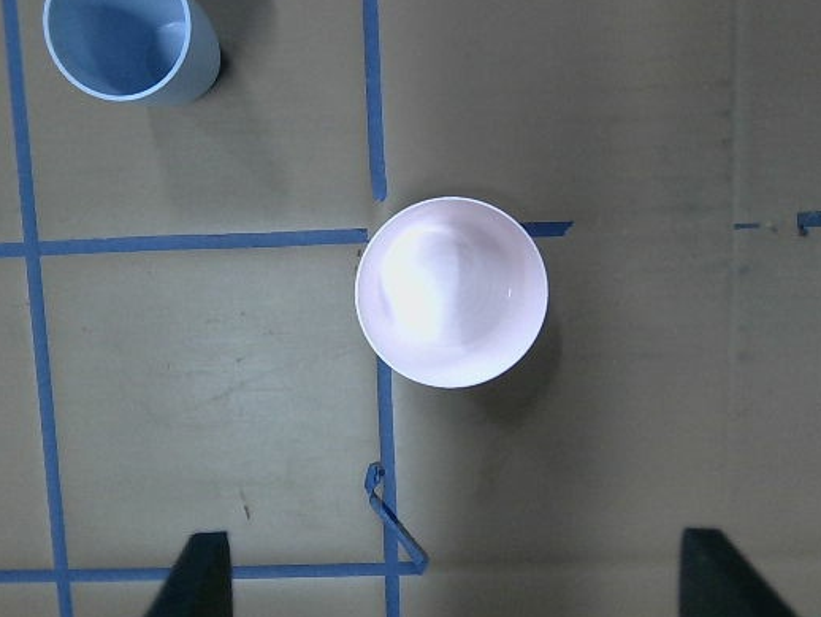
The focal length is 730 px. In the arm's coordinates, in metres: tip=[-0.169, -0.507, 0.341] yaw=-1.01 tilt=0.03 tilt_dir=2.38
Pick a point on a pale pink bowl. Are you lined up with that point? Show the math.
Pale pink bowl: pixel (450, 294)
Going straight down, the gripper lands at: (435, 302)
Error right in the image ≈ 0.010 m
Error up in the image ≈ 0.005 m
Image right, in the arm's axes = (cos(yaw), sin(yaw)) = (cos(-1.01), sin(-1.01)) = (0.532, -0.847)
Image up, in the arm's axes = (-sin(yaw), cos(yaw)) = (0.847, 0.532)
Move = error right × image right + error up × image up = 0.010 × (0.532, -0.847) + 0.005 × (0.847, 0.532) = (0.010, -0.006) m
Target = tip + move = (-0.169, -0.507) + (0.010, -0.006) = (-0.159, -0.513) m
Distance to move = √(0.010² + (-0.006)²) = 0.012 m
Lined up (within 0.02 m)? 0.012 < 0.02, so yes
